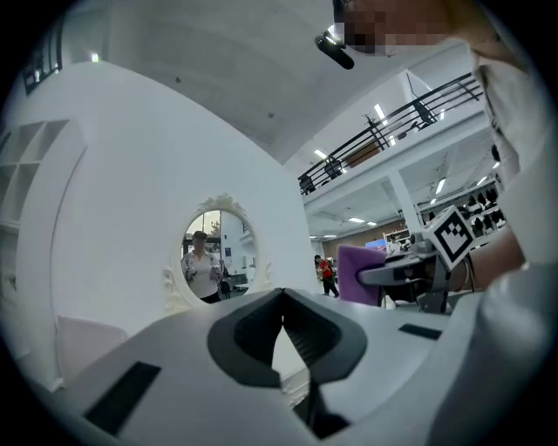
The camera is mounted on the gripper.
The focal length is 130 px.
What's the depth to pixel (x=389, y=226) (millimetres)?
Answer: 5158 mm
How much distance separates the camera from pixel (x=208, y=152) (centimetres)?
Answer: 83.3 cm
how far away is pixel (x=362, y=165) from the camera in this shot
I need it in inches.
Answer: 88.6 in
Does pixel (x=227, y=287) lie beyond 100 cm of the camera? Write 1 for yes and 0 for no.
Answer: 0
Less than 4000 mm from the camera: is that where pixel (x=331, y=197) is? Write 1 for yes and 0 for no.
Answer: 1
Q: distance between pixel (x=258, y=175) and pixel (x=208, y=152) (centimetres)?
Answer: 43.0 cm
